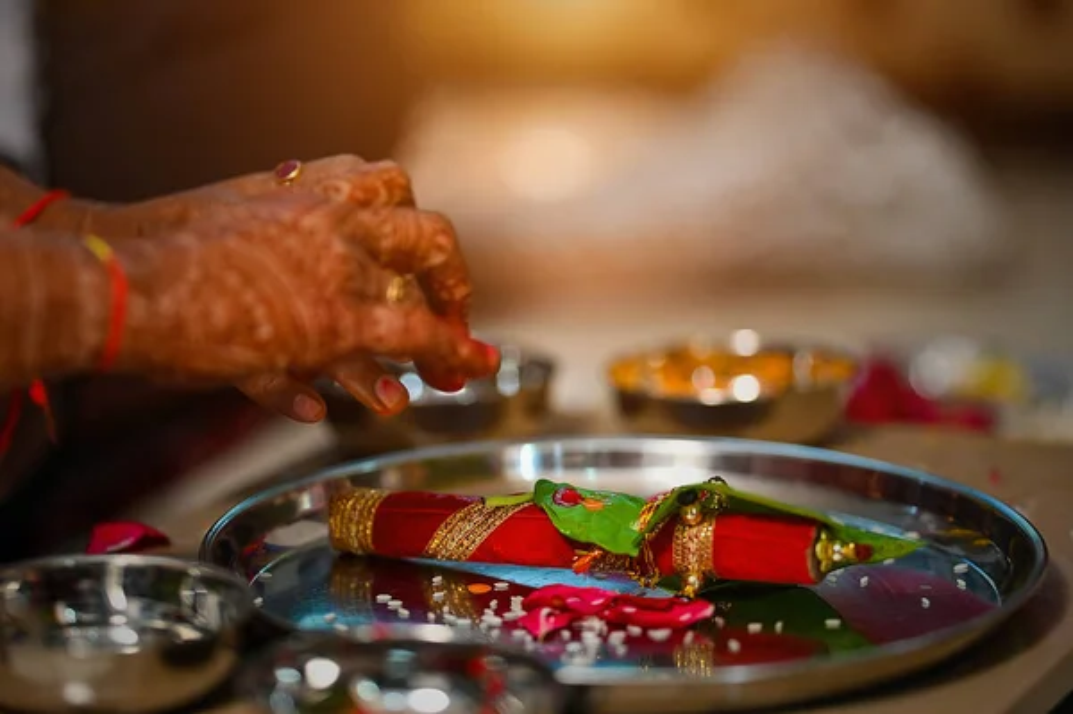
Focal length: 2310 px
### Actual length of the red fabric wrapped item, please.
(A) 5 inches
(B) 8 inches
B

